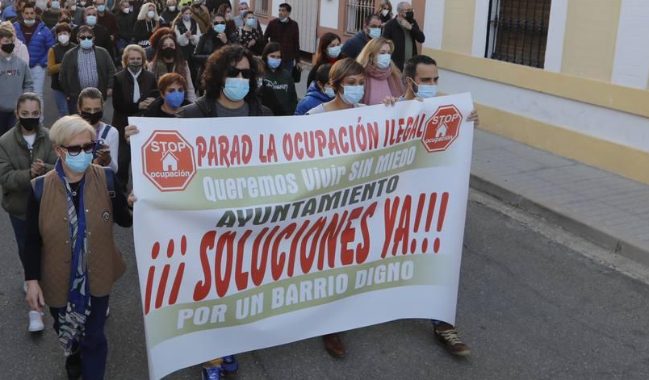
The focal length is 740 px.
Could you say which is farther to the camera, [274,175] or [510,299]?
[510,299]

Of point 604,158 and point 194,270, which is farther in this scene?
point 604,158

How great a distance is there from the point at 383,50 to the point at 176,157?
8.10 ft

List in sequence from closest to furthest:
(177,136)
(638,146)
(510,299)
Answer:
(177,136)
(510,299)
(638,146)

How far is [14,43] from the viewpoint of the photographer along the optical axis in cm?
706

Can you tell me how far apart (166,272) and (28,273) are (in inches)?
26.3

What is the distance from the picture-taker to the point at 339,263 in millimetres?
4306

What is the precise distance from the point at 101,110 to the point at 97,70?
3389mm

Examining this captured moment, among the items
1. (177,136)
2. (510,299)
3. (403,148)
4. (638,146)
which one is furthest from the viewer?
(638,146)

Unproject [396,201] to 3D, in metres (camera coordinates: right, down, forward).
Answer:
(0.43, 0.06, 4.49)

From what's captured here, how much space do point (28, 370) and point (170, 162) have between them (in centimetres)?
148

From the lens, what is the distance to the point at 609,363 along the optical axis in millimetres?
4558

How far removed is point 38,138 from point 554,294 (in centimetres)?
372

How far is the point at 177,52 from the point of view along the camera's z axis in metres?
7.08

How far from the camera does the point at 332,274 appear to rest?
4.30 meters

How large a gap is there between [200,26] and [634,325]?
8630 mm

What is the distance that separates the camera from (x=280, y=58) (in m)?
6.93

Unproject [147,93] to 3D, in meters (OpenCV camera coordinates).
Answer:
(-1.61, -0.88, 6.53)

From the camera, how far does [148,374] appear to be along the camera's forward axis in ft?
13.1

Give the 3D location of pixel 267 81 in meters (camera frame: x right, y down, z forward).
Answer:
(-0.52, -0.98, 6.60)

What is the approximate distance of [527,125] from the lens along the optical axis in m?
9.76

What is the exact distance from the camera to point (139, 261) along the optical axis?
356cm

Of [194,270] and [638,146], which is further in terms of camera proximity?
[638,146]
